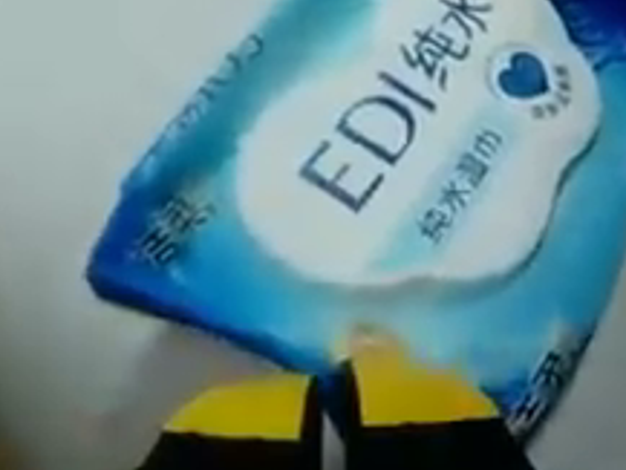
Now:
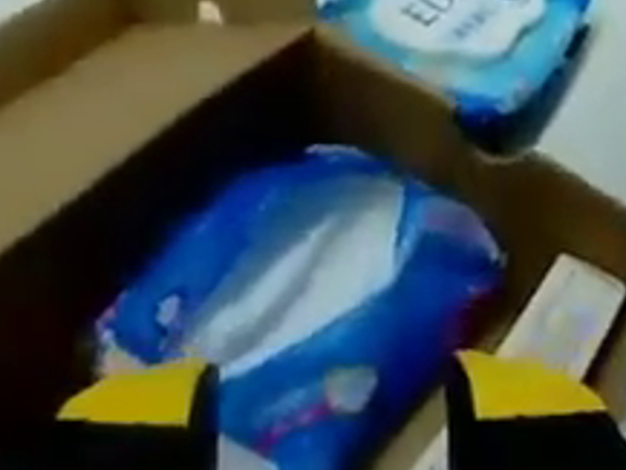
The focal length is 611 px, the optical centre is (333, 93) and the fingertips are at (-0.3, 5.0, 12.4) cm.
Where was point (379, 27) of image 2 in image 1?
[257, 225]
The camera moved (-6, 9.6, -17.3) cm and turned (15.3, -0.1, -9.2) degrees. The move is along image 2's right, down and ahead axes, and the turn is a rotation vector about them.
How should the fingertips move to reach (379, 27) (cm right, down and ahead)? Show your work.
Match in image 1: (257, 225)
Lens distortion: small
With the camera's turn undone = (257, 225) rotated by (-15.3, 0.1, 9.2) degrees = (215, 394)
Disparity in y = 394 - 27 = 367 px
Pixels from centre = 394 - 93 = 301 px
Depth = (focal length · move down - pixels from centre · move ahead) / disparity = (611 · 9.6 - 301 · (-17.3)) / 367 = (5865.6 - (-5207.3)) / 367 = 11072.9 / 367 = 30.2 cm
Right of the camera = (x - centre x) · depth / focal length = (379 - 333) · 30.2 / 611 = 2.3 cm
Down from the camera = (y - centre y) · depth / focal length = (27 - 93) · 30.2 / 611 = -3.3 cm
From the fingertips = (right, down, depth) - fingertips = (2.3, -3.3, 30.2) - (-0.3, 5.0, 12.4) = (2.6, -8.3, 17.8) cm
Between the fingers? no
